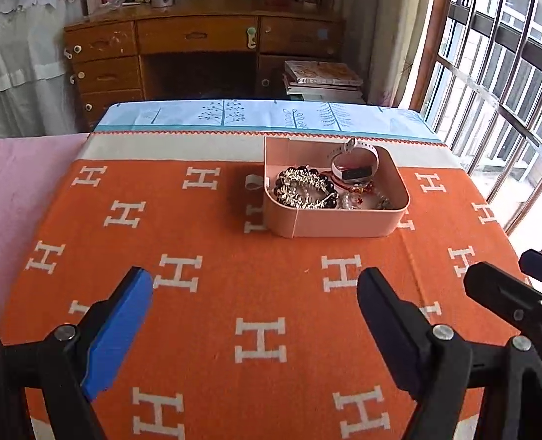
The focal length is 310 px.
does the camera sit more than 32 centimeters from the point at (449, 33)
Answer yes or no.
yes
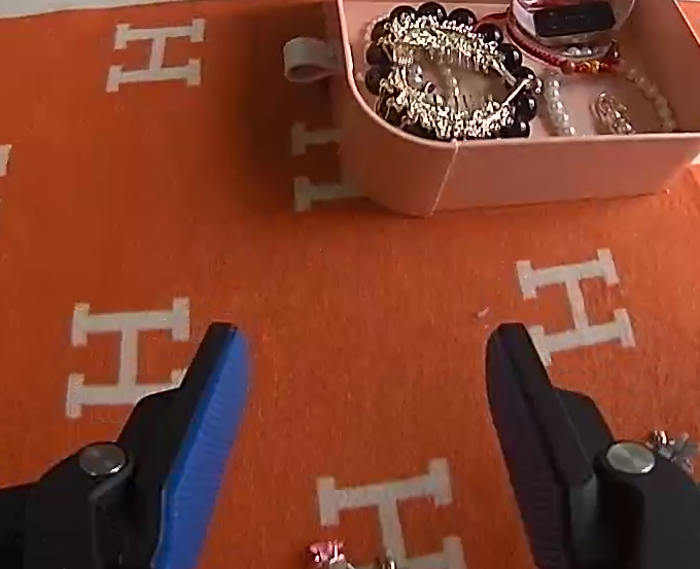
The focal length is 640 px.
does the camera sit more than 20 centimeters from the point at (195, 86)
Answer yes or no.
yes
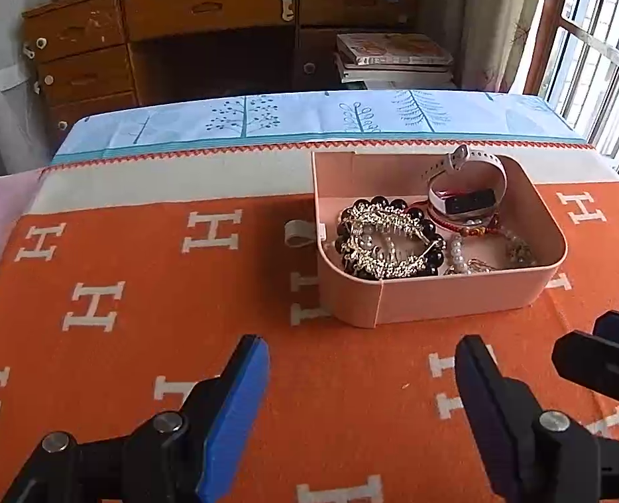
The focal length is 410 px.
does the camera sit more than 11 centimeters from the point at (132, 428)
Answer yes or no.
yes
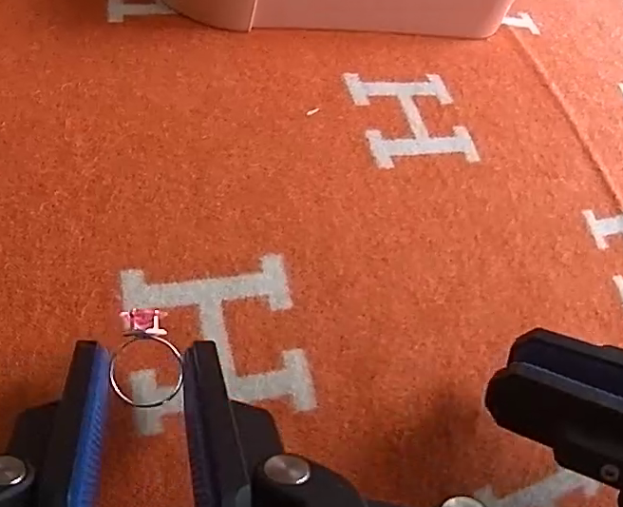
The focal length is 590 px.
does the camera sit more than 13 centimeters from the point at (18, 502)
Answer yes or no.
no
